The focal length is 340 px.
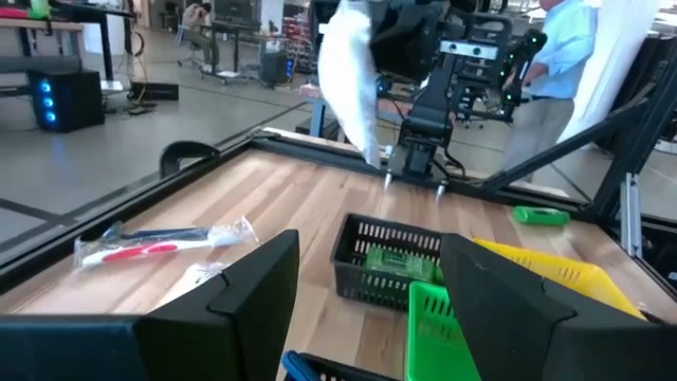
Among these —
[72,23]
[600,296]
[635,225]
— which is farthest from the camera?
[72,23]

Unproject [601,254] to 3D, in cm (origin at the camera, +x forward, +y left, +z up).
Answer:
(54.9, -42.0, -9.6)

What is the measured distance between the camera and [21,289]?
31.4 centimetres

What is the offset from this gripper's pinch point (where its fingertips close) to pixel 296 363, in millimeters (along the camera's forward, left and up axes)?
(106, 38, -87)

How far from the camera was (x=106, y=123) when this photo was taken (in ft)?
9.933

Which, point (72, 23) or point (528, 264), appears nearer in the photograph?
point (528, 264)

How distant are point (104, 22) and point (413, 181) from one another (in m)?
3.703

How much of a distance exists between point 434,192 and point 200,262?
1.534ft

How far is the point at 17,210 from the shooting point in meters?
1.719

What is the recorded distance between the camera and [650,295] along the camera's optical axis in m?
0.459

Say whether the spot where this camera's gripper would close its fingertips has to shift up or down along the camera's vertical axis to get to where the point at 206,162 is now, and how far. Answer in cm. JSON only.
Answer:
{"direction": "up", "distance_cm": 7.6}

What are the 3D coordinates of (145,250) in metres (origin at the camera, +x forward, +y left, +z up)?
(0.378, 0.216, -0.061)

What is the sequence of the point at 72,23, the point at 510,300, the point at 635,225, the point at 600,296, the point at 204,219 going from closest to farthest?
1. the point at 510,300
2. the point at 600,296
3. the point at 204,219
4. the point at 635,225
5. the point at 72,23

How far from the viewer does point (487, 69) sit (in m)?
0.289

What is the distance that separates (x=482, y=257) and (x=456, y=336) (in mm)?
276

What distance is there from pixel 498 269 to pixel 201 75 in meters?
5.149

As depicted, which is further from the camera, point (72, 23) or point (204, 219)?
point (72, 23)

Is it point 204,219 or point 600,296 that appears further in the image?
point 204,219

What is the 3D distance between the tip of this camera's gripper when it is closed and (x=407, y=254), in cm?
31.8

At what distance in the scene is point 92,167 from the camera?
2245 mm

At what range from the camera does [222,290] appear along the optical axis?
6.9 cm

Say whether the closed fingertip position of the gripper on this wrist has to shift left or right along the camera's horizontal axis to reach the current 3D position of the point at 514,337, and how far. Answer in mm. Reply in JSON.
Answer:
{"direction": "right", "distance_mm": 25}

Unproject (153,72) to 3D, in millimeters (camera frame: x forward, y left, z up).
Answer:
(3996, 2189, 1435)

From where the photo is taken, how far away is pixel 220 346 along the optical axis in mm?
53

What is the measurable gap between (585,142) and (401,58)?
49.0 centimetres

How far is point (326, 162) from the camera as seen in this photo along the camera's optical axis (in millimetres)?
730

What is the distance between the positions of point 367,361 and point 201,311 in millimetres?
277
